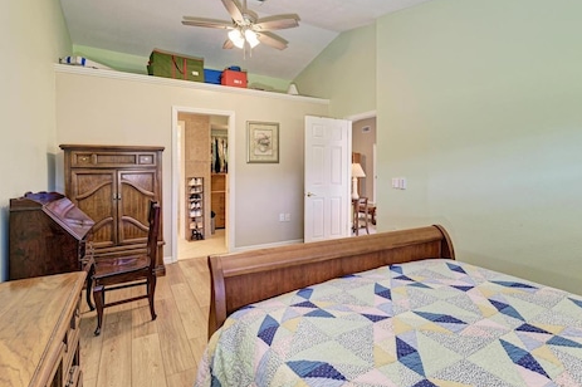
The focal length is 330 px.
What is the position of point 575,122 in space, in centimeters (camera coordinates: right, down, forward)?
(197, -49, 209)

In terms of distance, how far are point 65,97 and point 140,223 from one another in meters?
1.66

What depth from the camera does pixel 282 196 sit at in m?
4.99

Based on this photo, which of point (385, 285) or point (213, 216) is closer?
point (385, 285)

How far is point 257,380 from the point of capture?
1.09 m

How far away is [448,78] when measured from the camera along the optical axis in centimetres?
281

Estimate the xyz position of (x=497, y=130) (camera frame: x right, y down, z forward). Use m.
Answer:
(1.69, -0.52, 2.51)

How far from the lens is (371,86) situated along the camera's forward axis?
4.01 meters

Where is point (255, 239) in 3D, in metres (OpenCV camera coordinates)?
(-0.48, 0.64, 4.84)

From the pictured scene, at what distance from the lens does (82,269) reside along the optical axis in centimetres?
203

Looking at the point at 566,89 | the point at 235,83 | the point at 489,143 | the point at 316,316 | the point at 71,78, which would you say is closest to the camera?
the point at 316,316

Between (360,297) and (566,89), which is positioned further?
(566,89)

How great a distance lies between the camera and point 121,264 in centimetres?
281

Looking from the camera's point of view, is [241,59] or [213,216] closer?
[241,59]

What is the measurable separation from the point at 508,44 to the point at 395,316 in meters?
2.38

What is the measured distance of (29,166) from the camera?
2536mm

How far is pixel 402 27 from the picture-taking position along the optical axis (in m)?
3.14

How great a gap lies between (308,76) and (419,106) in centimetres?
251

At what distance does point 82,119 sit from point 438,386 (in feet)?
13.5

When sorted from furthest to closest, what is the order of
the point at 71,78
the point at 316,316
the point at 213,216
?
the point at 213,216 → the point at 71,78 → the point at 316,316

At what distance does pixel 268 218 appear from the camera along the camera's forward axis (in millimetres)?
4918

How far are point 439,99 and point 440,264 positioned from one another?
1710mm

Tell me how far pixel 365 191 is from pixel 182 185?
14.5 feet
